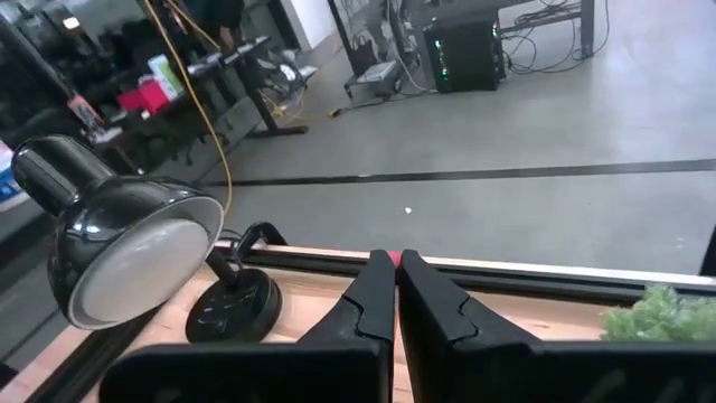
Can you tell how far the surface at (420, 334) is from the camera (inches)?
From where the picture was taken, the surface at (420, 334) is about 3.0in away.
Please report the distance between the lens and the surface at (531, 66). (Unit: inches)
Seen from the camera, the surface at (531, 66) lies at a depth of 106.7in.
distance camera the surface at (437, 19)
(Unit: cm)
The surface at (437, 19) lies at roughly 261.5cm from the camera.
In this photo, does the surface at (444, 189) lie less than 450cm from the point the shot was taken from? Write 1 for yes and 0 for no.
1
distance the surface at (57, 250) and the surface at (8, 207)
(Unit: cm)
The segment joining the surface at (57, 250) and the surface at (8, 207) has a length of 77.4cm.
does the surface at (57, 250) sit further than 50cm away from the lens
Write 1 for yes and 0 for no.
0
